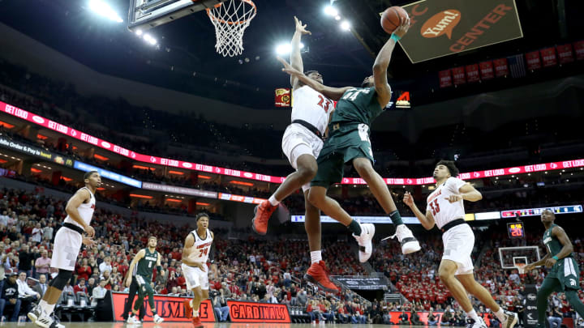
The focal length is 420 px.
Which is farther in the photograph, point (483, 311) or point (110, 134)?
point (110, 134)

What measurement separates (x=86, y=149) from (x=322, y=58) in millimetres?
17735

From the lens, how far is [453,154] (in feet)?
117

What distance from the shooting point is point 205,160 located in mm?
33719

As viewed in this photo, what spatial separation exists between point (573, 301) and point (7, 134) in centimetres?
2417

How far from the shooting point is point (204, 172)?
107 feet

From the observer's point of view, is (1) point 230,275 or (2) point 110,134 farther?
(2) point 110,134

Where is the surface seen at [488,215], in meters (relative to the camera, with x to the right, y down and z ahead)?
(14.55, 3.78, 30.73)

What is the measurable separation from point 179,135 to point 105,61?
25.2ft

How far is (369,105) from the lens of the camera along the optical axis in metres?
4.53

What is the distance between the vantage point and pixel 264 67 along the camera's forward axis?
1262 inches

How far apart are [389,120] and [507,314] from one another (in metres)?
35.4

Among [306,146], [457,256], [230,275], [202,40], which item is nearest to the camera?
[306,146]

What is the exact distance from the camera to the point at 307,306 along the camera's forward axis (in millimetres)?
17219

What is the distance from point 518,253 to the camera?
78.3 feet

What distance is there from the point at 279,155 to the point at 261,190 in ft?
11.7

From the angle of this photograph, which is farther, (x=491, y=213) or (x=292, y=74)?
(x=491, y=213)

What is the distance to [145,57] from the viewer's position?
102 ft

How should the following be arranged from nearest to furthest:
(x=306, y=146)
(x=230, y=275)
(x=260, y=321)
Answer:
(x=306, y=146) → (x=260, y=321) → (x=230, y=275)

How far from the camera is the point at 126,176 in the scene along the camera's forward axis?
27.8 m

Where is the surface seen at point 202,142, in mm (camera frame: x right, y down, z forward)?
(-7508, -1767, 34812)

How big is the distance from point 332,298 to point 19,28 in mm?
25149

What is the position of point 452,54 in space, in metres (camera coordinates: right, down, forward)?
(5.30, -3.62, 13.75)
